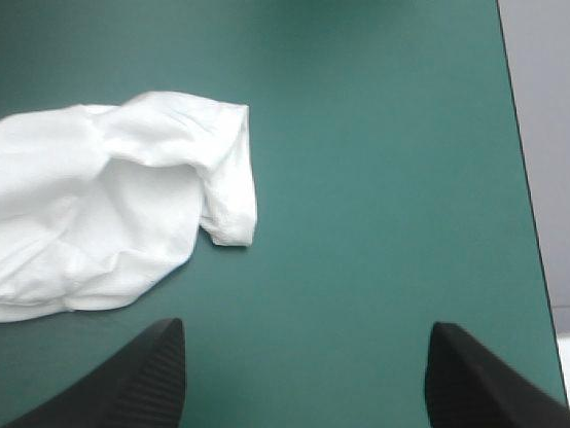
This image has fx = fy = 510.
<question>Along the line the hand is pointing, how far ahead of the fingertips does the white cloth at (x=95, y=194) lie? A rough figure will do. Tell me briefly.</question>
<answer>About 191mm.</answer>
